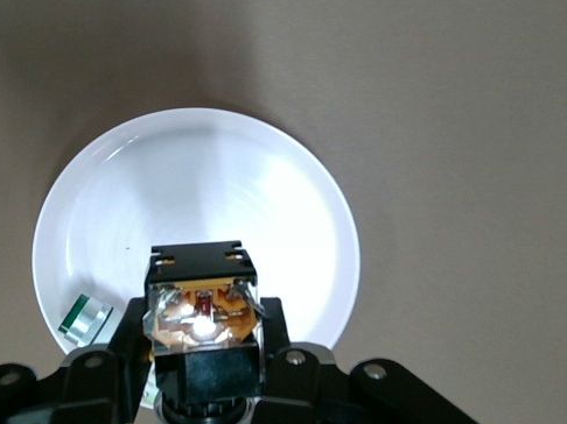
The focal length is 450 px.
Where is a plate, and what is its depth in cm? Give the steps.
Pixel: (181, 175)
Endpoints: (36, 232), (355, 226)
Size in pixels = sqrt((355 - 36)**2 + (232 - 226)**2) = 319 px
True size ~ 17.9 cm
Depth = focal length * true size / size in pixels = 450 * 17.9 / 319 = 25.3 cm
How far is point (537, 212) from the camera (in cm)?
27.4
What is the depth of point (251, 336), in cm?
13.3
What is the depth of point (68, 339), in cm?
25.0
